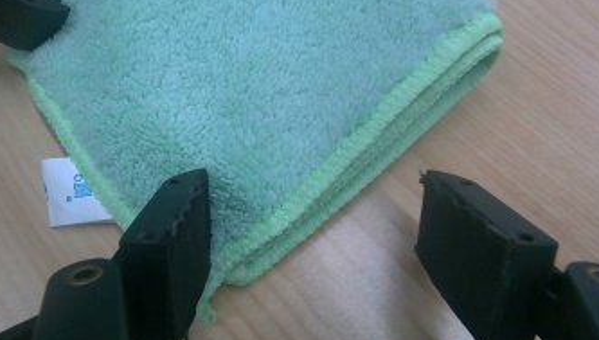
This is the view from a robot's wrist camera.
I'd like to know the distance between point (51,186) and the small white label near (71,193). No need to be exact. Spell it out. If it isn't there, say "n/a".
Seven millimetres.
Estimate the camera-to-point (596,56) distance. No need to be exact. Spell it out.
One hundred forty-three millimetres.
